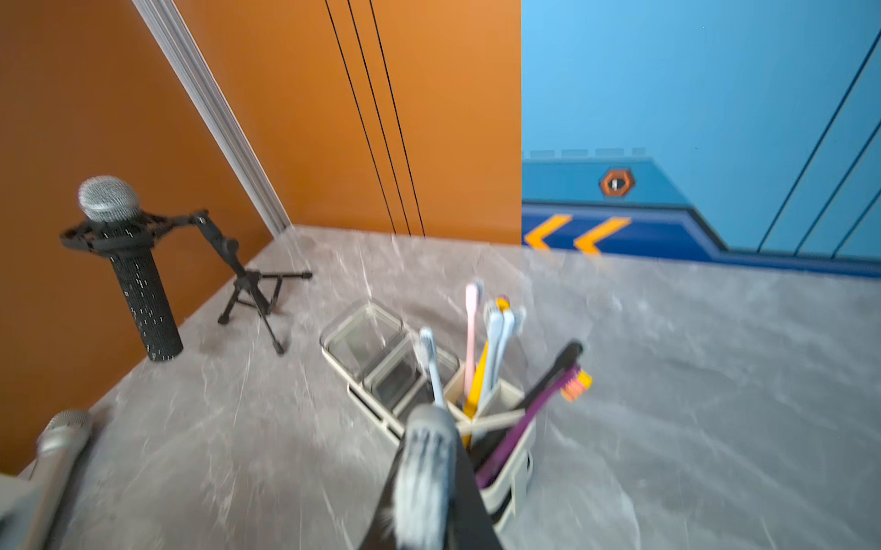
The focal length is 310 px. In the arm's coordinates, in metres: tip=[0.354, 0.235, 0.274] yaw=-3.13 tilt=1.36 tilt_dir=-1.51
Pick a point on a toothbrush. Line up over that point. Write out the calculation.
Toothbrush: at (426, 337)
Going straight down, the gripper lands at: (432, 444)
Offset right in the image ≈ -0.019 m
Offset up in the image ≈ 0.095 m
Image right, in the arm's axes = (cos(yaw), sin(yaw)) = (cos(-3.13), sin(-3.13)) = (-1.000, -0.012)
Image up, in the arm's axes = (-sin(yaw), cos(yaw)) = (0.012, -1.000)
Move = offset right * image right + offset up * image up = -0.019 * (-1.000, -0.012) + 0.095 * (0.012, -1.000) = (0.020, -0.095) m
Goal = tip + move = (0.354, 0.235) + (0.020, -0.095) = (0.374, 0.140) m
Distance to move = sqrt(0.020^2 + (-0.095)^2) = 0.097 m
Lined up to begin with (within 0.02 m)? 0.097 >= 0.02, so no
